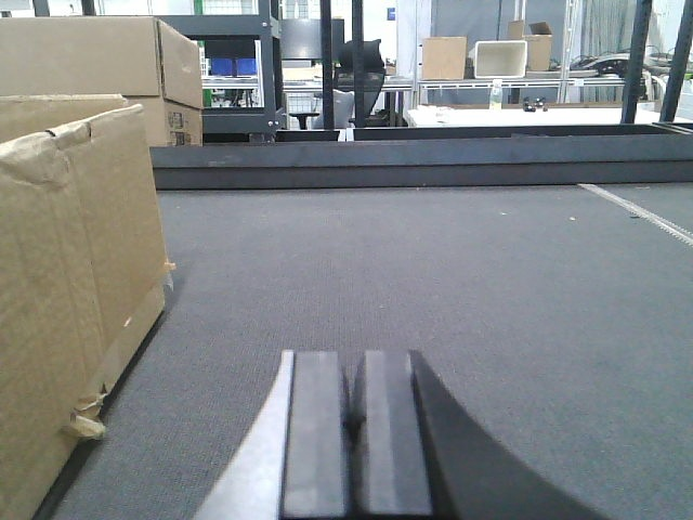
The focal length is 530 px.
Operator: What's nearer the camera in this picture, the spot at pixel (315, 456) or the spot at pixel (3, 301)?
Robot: the spot at pixel (315, 456)
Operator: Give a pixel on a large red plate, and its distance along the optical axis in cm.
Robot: large red plate not visible
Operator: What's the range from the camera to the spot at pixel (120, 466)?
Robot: roughly 32.7 cm
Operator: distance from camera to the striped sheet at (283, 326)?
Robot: no striped sheet visible
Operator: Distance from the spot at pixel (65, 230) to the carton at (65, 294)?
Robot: roughly 3.7 cm
